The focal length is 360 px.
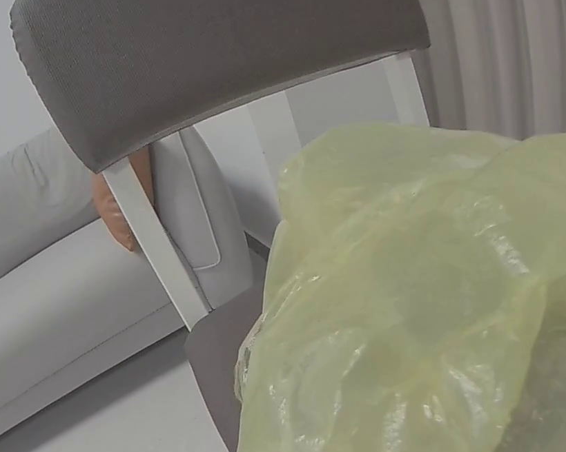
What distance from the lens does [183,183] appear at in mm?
849

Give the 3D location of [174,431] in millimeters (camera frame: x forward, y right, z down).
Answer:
(741, -272, 478)

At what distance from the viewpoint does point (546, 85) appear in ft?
4.13

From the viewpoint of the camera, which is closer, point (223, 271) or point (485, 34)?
point (223, 271)

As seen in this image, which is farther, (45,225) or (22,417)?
(45,225)

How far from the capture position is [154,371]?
38.82 inches

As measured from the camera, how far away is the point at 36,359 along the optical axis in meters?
0.74

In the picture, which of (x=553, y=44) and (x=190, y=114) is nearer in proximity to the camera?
(x=190, y=114)

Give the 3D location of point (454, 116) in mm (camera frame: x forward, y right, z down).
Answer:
(1788, 878, -610)

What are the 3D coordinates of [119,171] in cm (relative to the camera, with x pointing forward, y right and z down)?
(30.1, -14.0, -5.1)

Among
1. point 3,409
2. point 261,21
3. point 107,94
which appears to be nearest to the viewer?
point 107,94

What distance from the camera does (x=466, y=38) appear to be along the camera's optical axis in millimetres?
1518

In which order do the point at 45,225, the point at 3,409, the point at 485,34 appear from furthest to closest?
the point at 485,34
the point at 45,225
the point at 3,409

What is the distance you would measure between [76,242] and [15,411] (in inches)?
20.09

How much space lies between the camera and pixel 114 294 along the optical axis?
2.581 ft

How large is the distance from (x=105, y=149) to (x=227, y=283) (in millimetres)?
671

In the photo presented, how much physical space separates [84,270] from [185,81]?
672 mm

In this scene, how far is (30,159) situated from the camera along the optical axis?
3.660 ft

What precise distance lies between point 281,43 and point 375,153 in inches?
5.59

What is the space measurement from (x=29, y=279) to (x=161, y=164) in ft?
1.65

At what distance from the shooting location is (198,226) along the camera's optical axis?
0.86 m

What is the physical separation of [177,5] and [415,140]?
0.702 ft

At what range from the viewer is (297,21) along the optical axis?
1.031 ft
